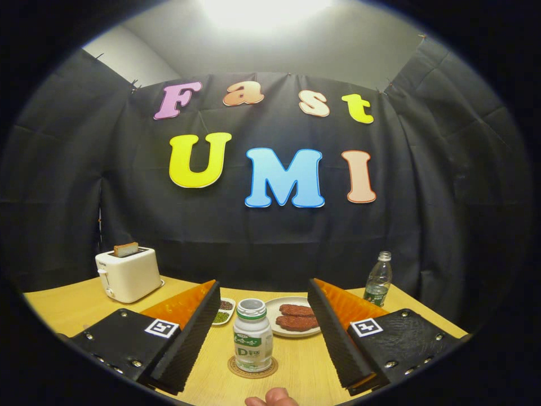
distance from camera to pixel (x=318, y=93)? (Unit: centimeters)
Around 90.0 centimeters.
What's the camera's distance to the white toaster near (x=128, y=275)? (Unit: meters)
Around 0.388 meters.
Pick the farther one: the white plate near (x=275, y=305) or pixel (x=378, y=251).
Pixel (x=378, y=251).
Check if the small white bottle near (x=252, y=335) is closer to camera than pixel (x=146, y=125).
Yes.
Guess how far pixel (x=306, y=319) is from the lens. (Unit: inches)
Around 14.9 inches.
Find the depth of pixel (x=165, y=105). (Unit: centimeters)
Around 90.7 centimeters.
